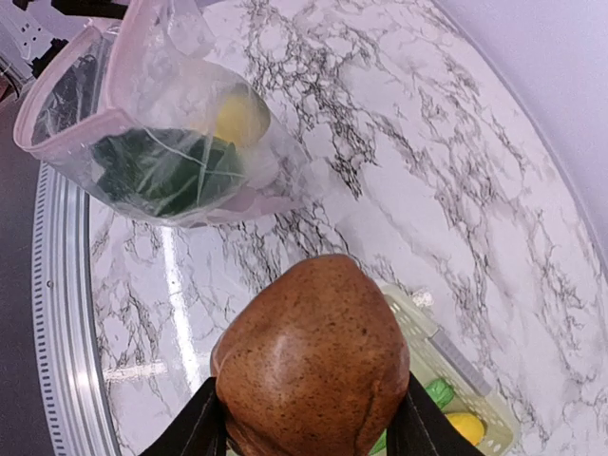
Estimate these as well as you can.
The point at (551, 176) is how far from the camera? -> around 37.8 cm
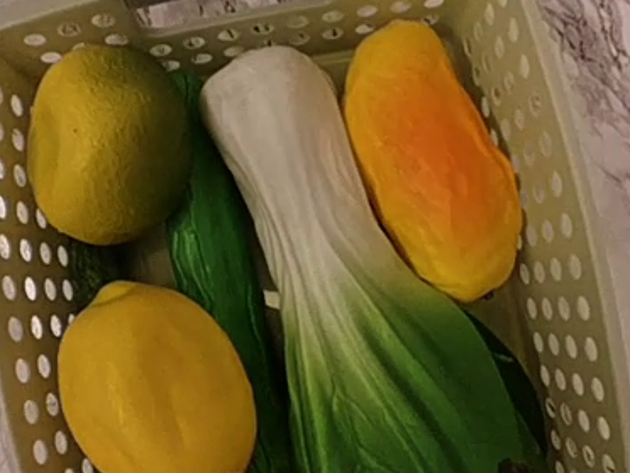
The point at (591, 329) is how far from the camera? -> around 18.3 cm
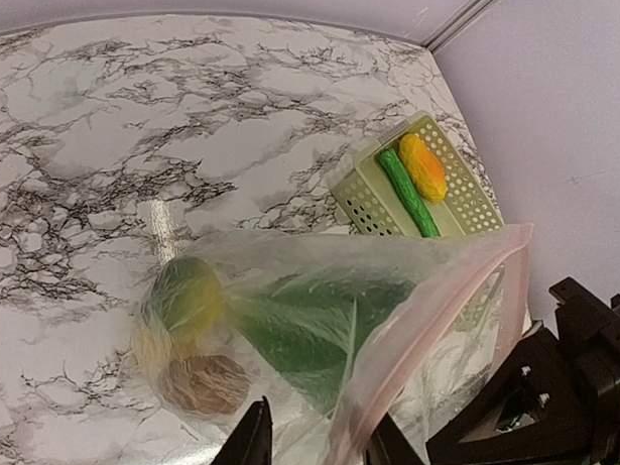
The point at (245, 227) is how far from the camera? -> around 40.8 cm
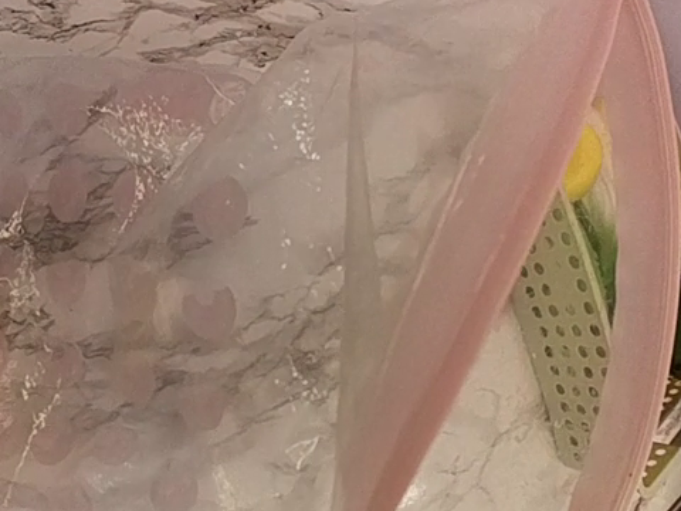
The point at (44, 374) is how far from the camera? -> around 20.4 cm
